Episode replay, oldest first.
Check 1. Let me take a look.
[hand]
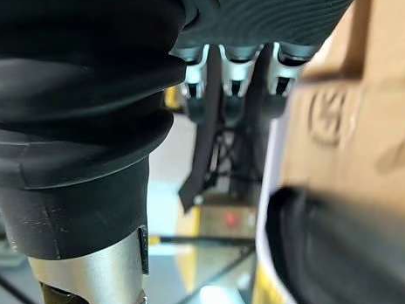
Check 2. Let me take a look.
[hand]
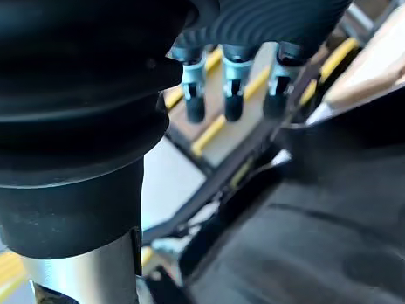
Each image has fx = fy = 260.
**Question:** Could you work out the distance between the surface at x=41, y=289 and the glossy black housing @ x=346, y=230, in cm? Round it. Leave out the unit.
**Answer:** 19

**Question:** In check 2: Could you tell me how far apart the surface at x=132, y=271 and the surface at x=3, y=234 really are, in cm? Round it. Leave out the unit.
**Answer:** 4

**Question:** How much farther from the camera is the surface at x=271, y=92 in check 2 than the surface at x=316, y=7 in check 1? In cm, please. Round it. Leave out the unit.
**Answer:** 9

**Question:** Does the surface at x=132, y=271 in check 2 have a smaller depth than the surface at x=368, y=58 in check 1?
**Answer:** Yes.

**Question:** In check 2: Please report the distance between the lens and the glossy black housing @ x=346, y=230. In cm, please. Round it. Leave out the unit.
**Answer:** 19

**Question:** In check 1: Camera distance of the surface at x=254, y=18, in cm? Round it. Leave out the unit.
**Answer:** 7

